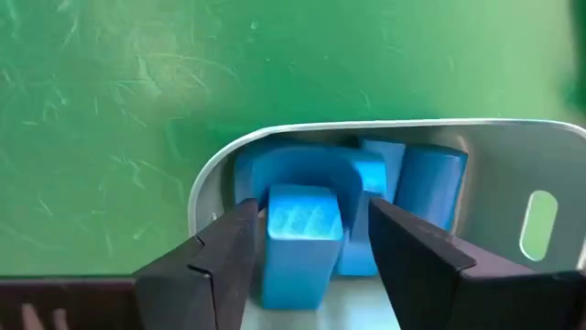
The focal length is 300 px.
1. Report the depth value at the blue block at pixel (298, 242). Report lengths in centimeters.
It's roughly 11.2 cm from the lens.
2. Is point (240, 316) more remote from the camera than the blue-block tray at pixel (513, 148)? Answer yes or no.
no
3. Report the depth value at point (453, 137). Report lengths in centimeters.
It's 16.2 cm away.
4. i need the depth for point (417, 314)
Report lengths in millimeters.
It's roughly 74 mm from the lens.
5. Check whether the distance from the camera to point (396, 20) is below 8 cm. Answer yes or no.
no
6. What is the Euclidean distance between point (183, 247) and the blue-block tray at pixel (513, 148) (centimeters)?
That's roughly 15.1 cm.
